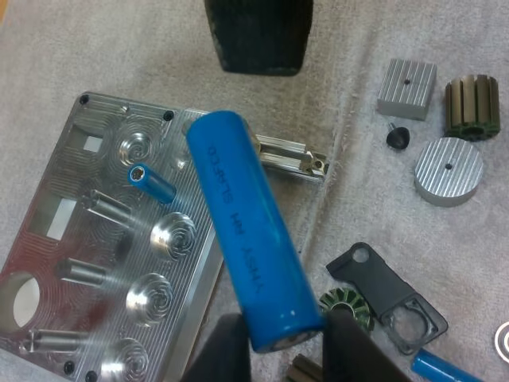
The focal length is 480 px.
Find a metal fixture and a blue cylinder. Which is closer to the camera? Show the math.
Metal fixture: at (449, 166), depth ≈ 37.5 cm
Blue cylinder: at (274, 294), depth ≈ 9.6 cm
Compare the depths: 9.6 < 37.5
Closer to the camera: blue cylinder
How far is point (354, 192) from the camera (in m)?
0.420
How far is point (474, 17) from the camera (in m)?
0.437
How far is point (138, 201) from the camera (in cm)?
41.4
